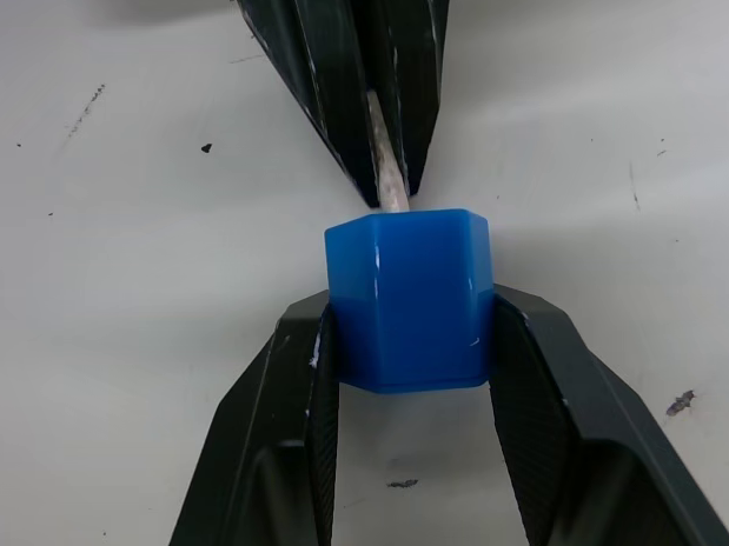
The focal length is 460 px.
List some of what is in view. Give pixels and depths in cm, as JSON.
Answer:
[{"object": "blue block", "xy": [408, 297], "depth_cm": 7.7}]

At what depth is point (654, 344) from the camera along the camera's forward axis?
0.098 m

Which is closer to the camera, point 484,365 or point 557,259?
point 484,365

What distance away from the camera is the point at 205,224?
4.11 inches

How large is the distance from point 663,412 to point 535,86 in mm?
77

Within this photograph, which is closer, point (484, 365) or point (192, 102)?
point (484, 365)

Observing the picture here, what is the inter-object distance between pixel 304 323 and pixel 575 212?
2.63 inches

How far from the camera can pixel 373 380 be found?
0.256 feet

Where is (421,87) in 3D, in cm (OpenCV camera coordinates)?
(1.0, -3.3, 8.1)

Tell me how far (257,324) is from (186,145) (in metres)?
0.046

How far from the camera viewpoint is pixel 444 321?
77 mm

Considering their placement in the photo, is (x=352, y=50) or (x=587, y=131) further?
(x=587, y=131)

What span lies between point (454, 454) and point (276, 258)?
5.5cm

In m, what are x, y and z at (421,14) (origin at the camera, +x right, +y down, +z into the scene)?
(0.009, -0.043, 0.076)

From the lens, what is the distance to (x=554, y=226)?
0.102 meters

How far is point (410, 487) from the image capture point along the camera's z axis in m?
0.090

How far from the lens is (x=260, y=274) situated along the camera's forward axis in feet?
0.333

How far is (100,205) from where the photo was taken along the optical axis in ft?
0.351
